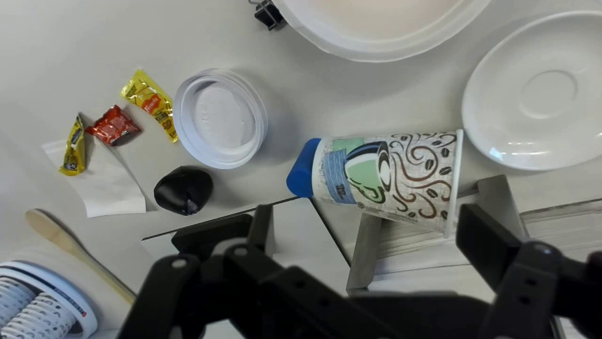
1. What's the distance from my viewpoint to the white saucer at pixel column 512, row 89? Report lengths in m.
0.274 m
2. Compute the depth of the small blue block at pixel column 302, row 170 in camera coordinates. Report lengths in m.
0.295 m
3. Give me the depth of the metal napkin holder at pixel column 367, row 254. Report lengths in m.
0.311 m
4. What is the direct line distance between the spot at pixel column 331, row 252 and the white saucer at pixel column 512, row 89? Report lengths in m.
0.263 m
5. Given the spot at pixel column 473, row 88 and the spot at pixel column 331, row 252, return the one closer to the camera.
the spot at pixel column 473, row 88
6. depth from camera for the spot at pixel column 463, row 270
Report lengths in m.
0.283 m
